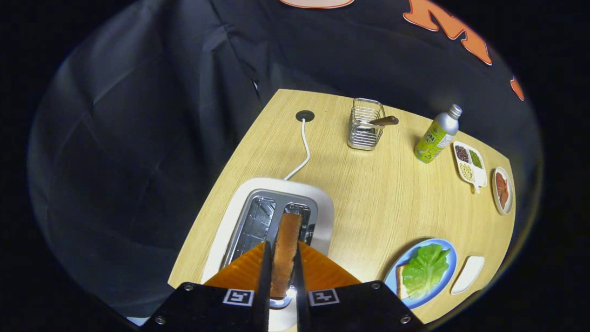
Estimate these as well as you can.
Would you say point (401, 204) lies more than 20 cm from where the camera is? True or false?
true
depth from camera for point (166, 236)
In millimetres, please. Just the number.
573
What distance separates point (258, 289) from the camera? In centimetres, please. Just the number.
7.0
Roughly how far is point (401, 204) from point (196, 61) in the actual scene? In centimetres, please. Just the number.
89.5
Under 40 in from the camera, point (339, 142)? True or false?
true
